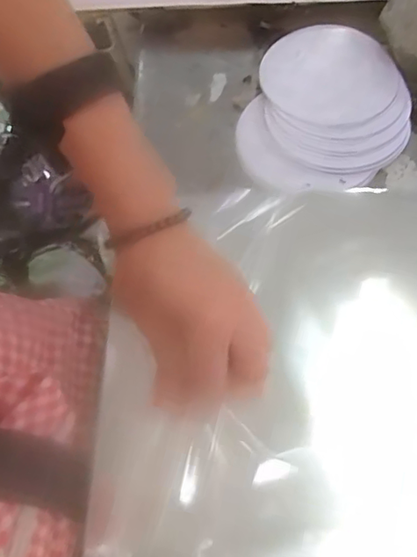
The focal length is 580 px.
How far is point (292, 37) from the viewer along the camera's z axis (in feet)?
1.65

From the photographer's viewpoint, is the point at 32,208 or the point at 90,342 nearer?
the point at 90,342

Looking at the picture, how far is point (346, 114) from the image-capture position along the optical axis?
45.4 cm

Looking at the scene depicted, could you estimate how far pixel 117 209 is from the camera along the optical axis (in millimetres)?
322

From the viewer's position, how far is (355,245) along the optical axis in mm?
415

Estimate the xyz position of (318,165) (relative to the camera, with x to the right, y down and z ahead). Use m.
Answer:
(0.087, -0.090, 0.448)

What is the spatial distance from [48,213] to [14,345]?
0.65 metres

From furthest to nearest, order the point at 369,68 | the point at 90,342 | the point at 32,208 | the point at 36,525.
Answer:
the point at 32,208 > the point at 369,68 > the point at 90,342 > the point at 36,525

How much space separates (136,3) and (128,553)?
439mm

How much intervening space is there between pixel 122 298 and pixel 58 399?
0.198 feet

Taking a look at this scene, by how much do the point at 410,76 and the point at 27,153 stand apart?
647mm

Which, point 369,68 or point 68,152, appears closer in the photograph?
point 68,152

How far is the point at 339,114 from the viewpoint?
1.485 feet

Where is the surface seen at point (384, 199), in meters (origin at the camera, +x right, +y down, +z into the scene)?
(0.132, -0.059, 0.421)

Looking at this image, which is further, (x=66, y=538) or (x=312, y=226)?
(x=312, y=226)

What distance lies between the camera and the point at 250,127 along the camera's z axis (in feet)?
1.54

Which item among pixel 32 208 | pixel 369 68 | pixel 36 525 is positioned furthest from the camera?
pixel 32 208

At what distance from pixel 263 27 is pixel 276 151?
134 millimetres

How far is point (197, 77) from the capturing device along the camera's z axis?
501mm

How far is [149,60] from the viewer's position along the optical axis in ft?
1.69

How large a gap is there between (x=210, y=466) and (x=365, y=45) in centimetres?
37.4

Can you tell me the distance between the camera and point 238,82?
1.638 ft

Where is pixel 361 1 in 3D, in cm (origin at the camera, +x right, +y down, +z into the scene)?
(14.2, -26.0, 50.5)
